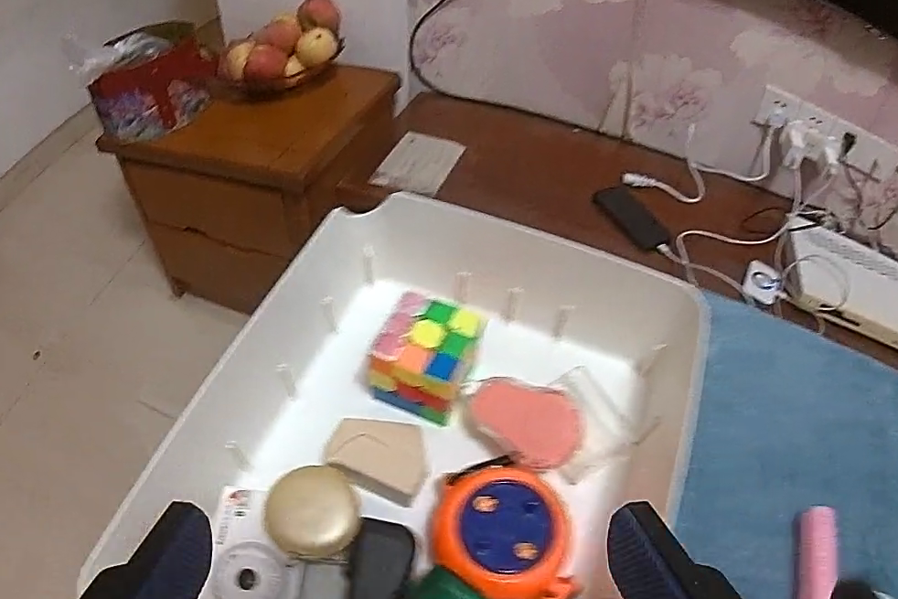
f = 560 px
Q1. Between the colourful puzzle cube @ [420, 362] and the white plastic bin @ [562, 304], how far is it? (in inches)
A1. about 4.5 in

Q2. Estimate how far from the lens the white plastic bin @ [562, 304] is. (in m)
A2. about 0.366 m

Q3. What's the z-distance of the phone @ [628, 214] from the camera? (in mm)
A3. about 905 mm

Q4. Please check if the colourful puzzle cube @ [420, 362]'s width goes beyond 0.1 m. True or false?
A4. false

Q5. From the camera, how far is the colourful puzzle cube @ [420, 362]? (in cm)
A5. about 31.9 cm

